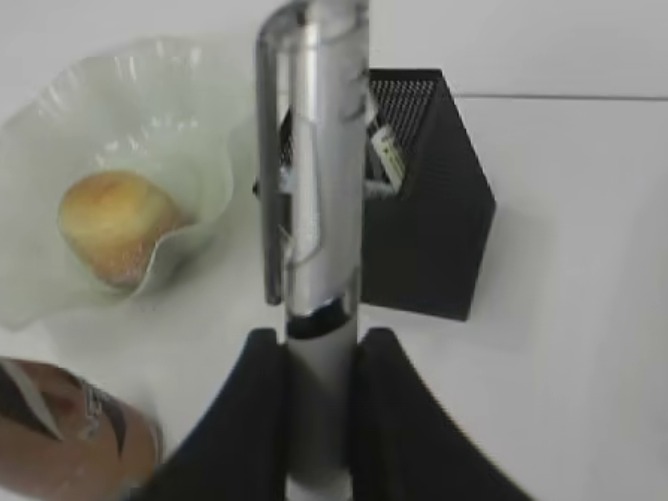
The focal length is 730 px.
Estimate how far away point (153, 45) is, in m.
0.524
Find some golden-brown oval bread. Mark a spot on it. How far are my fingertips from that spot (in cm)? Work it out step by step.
Where the fingertips would meet: pixel (317, 349), depth ≈ 12.1 cm
Golden-brown oval bread: pixel (117, 216), depth ≈ 40.6 cm
Ahead = object depth − fingertip depth = 40.6 − 12.1 = 28.5 cm
Right of the fingertips ≈ -11.3 cm
Down from the fingertips ≈ -1.4 cm
Straight-line distance = √(ahead² + right² + down²) = √(28.5² + (-11.3)² + (-1.4)²) = 30.7 cm
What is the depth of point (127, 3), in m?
0.669
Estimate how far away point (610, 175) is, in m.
0.383
